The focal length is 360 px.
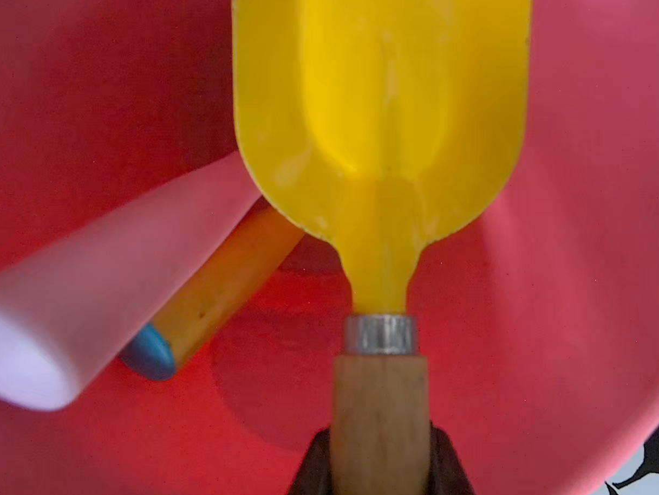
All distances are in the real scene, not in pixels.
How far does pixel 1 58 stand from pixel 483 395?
16.3 cm

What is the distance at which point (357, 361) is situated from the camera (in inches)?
3.00

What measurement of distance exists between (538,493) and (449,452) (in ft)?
0.169

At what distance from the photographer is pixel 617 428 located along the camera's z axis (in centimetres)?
10.2

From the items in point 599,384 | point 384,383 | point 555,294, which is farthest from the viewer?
point 555,294

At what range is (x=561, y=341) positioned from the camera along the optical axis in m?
0.123

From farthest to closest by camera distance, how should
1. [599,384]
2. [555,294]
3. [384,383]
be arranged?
[555,294]
[599,384]
[384,383]

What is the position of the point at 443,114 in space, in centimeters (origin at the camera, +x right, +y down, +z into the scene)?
(3.0, -3.2, 9.0)

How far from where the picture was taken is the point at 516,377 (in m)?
0.128

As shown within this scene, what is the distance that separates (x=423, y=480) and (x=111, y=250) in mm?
79

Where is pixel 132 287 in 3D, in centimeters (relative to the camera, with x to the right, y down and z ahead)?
(-4.2, 0.8, 8.6)

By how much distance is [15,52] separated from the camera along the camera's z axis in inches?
3.54

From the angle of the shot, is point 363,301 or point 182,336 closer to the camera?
point 363,301

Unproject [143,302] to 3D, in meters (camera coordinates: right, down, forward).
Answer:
(-0.042, 0.012, 0.089)

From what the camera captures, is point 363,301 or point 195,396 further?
point 195,396

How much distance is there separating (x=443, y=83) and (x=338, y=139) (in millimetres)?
30

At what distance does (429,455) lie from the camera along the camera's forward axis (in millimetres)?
76

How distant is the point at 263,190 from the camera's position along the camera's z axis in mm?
88

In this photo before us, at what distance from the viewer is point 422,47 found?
0.088m

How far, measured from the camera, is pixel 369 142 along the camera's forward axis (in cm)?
9.1

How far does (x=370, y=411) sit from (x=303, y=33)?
82 mm

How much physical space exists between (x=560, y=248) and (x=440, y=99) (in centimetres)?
8.0
